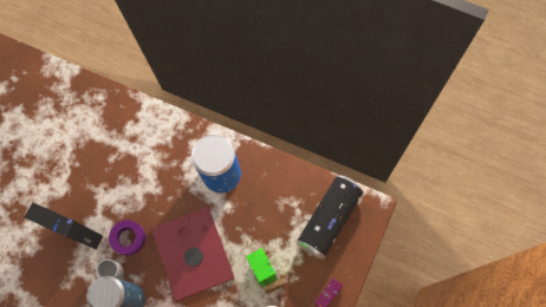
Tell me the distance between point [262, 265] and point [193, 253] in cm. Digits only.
14.6
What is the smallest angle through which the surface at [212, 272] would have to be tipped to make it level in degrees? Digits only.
0
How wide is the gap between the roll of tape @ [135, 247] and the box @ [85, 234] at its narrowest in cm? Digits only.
1.4
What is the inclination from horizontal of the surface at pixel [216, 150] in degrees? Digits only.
0
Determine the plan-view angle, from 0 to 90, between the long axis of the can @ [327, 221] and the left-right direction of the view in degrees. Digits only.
58
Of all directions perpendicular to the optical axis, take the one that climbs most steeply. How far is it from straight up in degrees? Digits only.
73
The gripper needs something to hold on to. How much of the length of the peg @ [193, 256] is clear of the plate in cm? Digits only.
0.6
